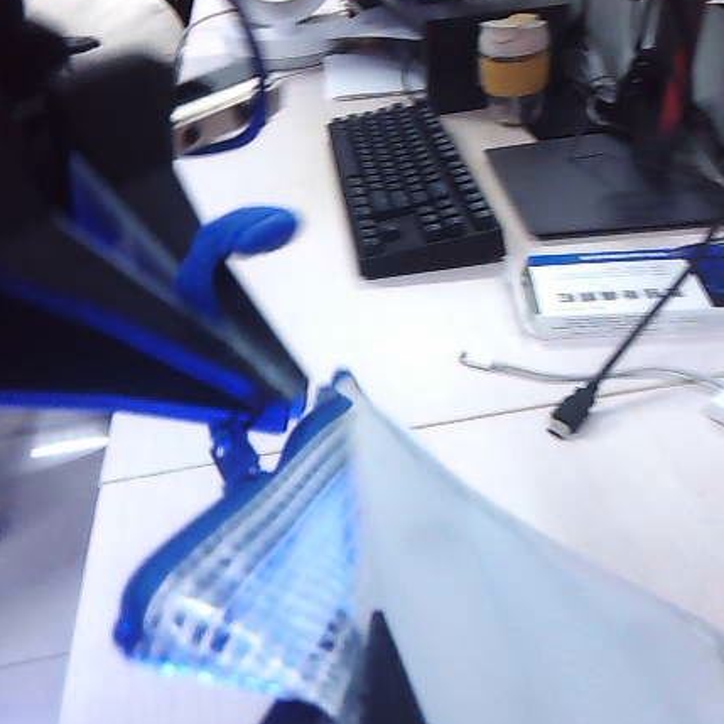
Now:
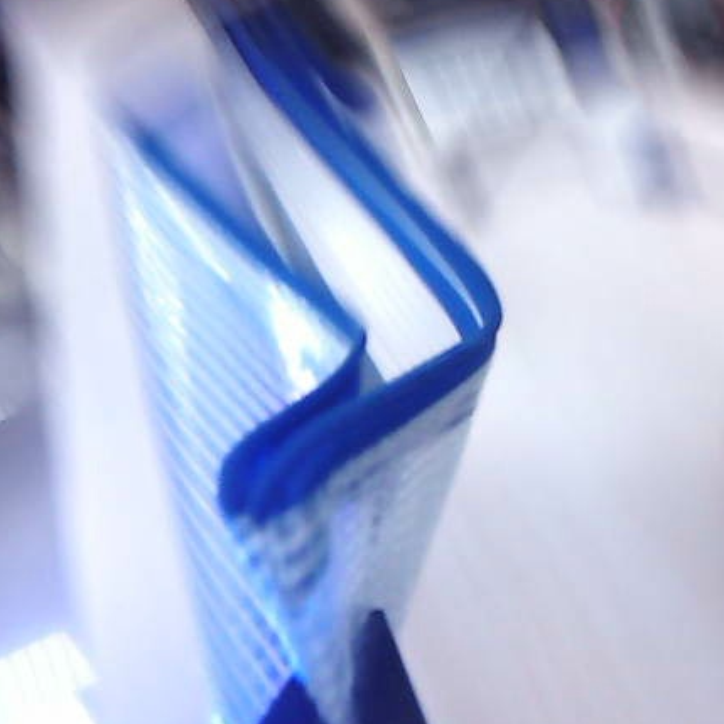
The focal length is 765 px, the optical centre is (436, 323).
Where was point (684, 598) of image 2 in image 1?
out of view
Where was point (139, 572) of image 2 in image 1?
out of view
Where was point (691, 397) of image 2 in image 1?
out of view
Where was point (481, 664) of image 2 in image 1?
out of view
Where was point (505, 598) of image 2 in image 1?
out of view
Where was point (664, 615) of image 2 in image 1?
out of view
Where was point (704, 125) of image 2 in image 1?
out of view
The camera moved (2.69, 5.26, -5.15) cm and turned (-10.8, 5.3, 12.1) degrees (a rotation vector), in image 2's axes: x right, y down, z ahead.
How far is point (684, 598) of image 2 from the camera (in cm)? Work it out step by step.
In image 1: out of view, so can't triangulate
Depth ≈ 34.4 cm
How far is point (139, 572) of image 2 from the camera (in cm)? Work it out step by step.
In image 1: out of view, so can't triangulate
Depth ≈ 39.3 cm
